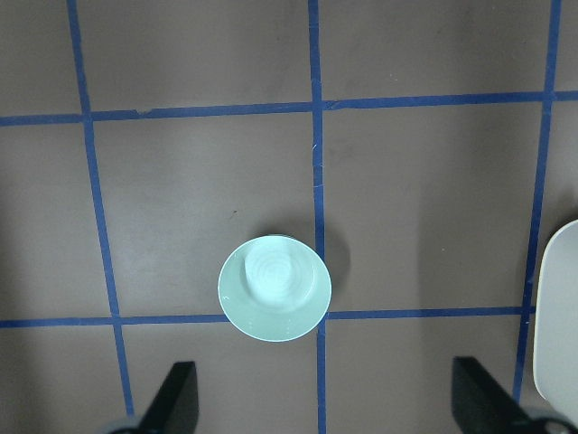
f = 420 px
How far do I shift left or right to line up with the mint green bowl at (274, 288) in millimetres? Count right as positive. -32
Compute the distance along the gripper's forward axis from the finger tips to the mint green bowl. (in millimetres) 319
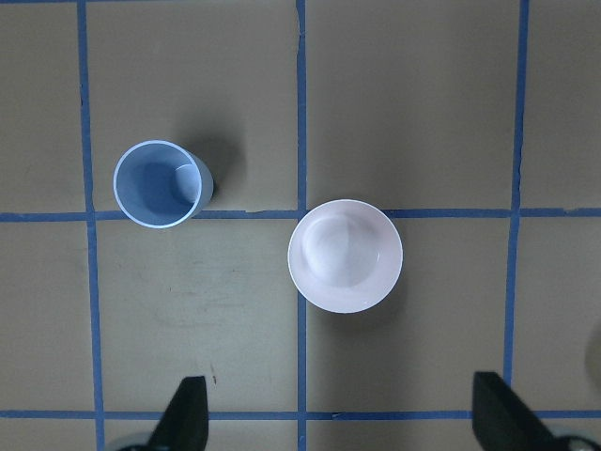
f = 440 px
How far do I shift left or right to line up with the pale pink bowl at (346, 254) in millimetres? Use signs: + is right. 33
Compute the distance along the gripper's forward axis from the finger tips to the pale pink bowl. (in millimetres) 332
